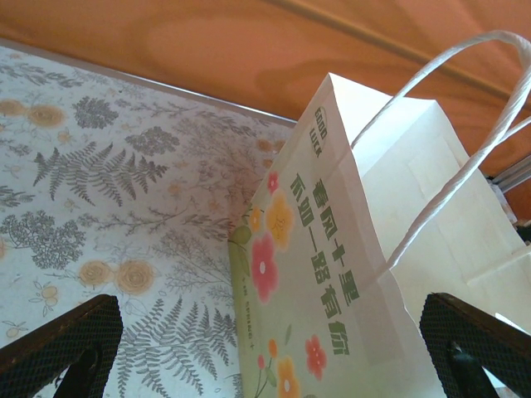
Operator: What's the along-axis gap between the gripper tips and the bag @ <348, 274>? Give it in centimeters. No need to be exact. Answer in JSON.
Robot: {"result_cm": 8}
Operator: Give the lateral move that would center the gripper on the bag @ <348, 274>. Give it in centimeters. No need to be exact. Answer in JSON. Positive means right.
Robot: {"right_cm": 5}
